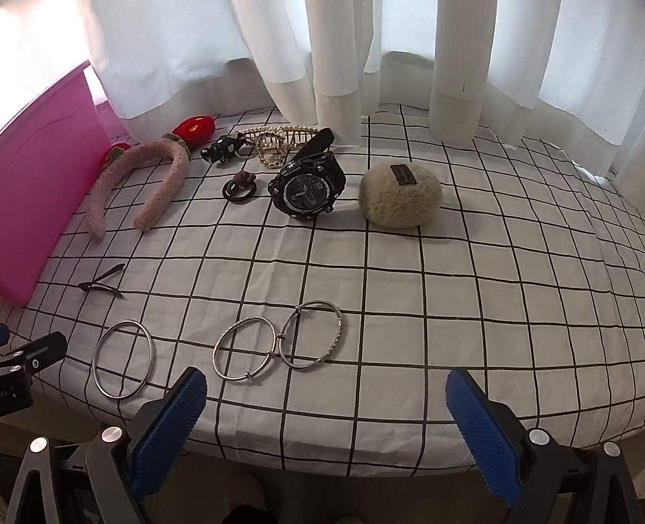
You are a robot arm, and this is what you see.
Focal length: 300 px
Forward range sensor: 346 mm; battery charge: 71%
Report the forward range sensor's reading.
It reads 346 mm.
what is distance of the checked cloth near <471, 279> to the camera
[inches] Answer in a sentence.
From where the picture was taken, the checked cloth near <471, 279> is about 8.9 inches away.
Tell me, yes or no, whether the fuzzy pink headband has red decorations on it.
Yes, the fuzzy pink headband has red decorations on it.
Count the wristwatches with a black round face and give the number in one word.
One
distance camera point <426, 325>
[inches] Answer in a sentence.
The image puts point <426, 325> at a depth of 8.2 inches.
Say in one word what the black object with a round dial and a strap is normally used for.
Timekeeping
